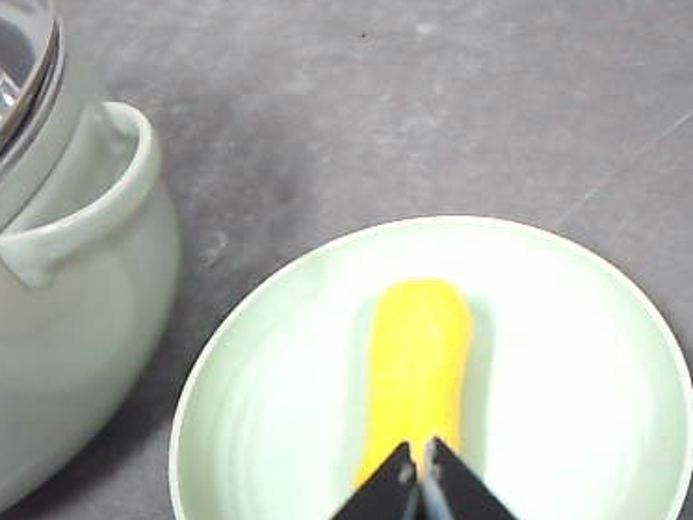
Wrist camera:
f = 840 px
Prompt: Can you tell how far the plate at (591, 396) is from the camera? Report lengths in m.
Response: 0.325 meters.

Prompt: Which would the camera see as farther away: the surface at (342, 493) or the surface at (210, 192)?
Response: The surface at (210, 192).

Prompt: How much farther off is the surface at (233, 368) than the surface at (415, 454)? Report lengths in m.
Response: 0.092 meters.

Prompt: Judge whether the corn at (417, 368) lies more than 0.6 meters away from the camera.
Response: No.

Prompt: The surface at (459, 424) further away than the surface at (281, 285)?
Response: No.

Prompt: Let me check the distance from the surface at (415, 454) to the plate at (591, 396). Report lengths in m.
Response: 0.096 meters.

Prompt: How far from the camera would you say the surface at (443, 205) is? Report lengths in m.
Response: 0.422 meters.

